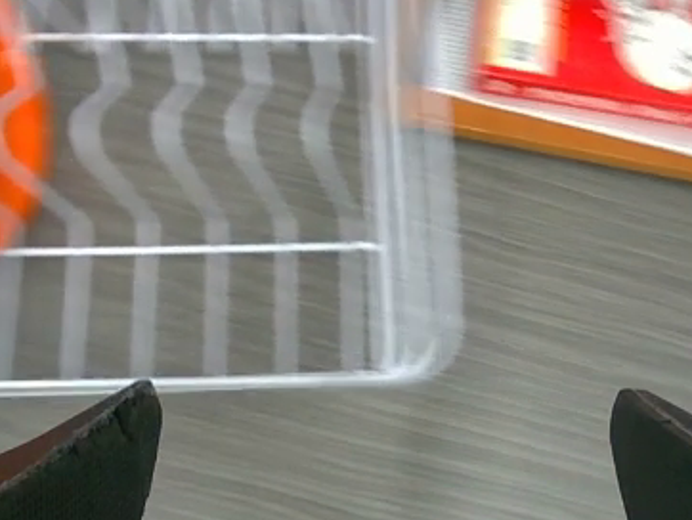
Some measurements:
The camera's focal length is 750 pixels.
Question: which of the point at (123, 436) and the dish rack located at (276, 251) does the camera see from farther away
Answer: the dish rack located at (276, 251)

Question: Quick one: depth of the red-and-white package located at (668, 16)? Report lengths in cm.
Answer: 37.1 cm

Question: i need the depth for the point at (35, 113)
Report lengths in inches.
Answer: 14.5 in

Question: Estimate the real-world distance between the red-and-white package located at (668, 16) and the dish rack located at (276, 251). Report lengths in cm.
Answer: 22.7 cm

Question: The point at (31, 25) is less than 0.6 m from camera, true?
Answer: yep

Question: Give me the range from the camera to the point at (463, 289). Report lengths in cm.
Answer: 36.3 cm

